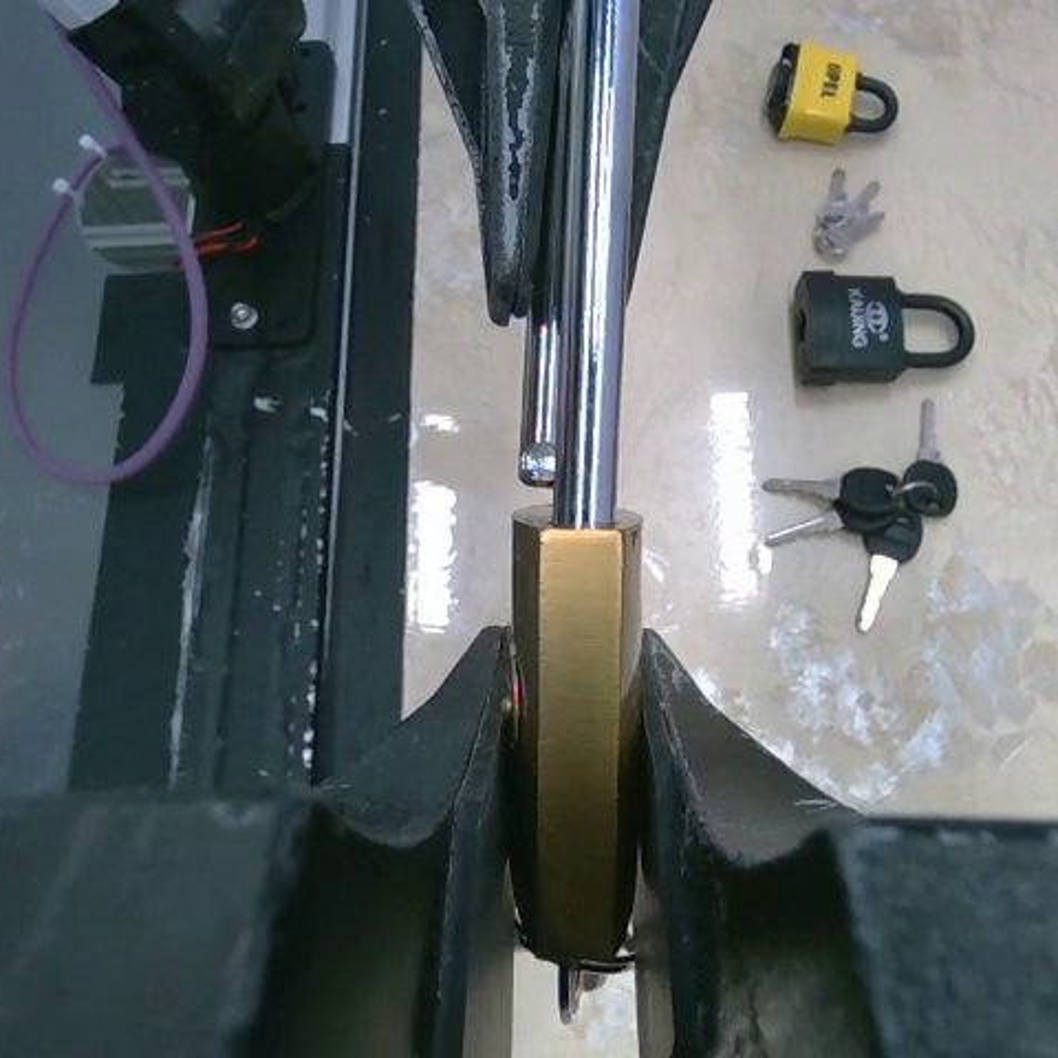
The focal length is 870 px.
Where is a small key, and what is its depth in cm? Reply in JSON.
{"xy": [898, 541], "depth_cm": 40.9}
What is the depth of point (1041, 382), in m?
0.436
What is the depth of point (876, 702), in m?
0.394
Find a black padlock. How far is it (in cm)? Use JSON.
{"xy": [847, 318], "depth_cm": 42.0}
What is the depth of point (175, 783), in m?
0.387
